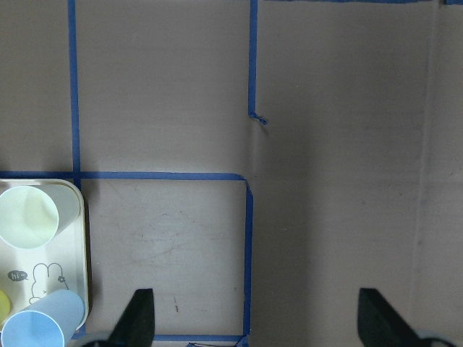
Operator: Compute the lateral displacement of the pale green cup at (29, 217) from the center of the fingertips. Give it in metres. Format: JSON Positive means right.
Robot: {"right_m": -0.297}
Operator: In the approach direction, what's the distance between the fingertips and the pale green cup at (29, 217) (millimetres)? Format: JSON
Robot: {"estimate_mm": 304}
